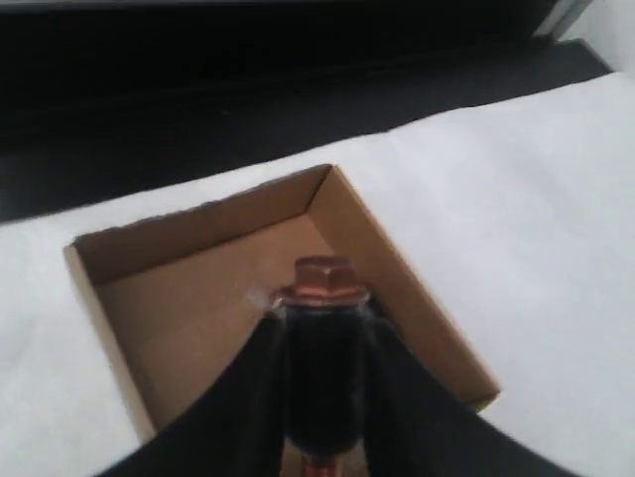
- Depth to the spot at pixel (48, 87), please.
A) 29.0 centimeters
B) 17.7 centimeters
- A
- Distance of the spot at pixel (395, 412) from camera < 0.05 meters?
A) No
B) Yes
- A
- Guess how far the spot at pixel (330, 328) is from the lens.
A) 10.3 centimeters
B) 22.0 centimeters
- A
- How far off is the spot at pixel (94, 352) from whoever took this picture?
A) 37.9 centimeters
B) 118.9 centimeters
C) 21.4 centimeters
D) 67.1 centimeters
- C
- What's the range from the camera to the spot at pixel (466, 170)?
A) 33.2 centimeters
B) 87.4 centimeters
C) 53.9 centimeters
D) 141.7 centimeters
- A
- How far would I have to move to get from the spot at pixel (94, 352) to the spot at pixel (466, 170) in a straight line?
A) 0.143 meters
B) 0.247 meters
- B
